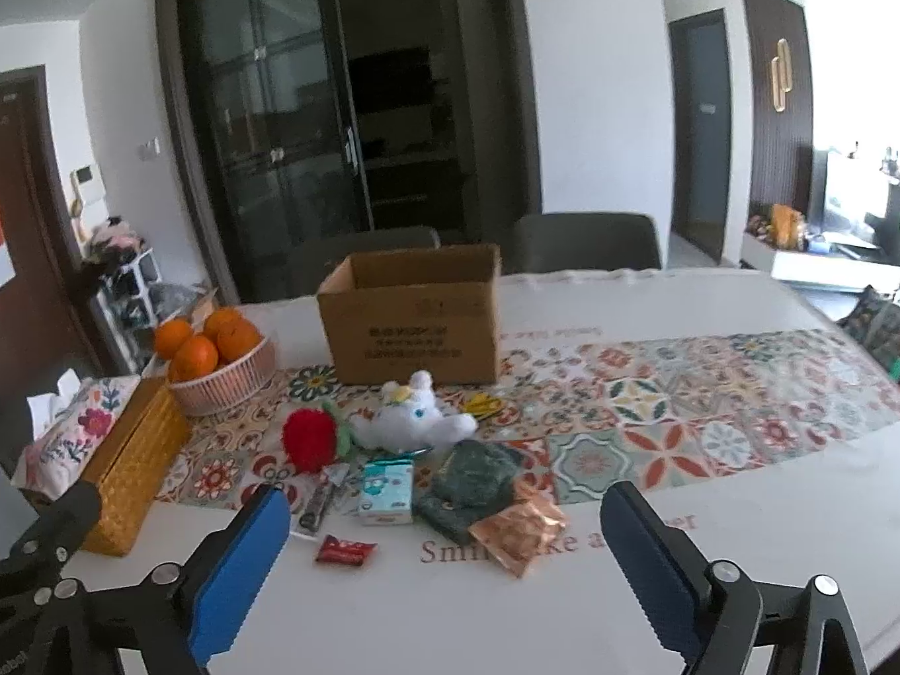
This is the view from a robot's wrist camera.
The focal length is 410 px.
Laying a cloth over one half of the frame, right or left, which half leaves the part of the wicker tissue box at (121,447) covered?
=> left
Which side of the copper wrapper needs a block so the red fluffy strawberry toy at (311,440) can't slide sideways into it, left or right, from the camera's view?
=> left
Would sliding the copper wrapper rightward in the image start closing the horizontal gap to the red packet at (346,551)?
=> no
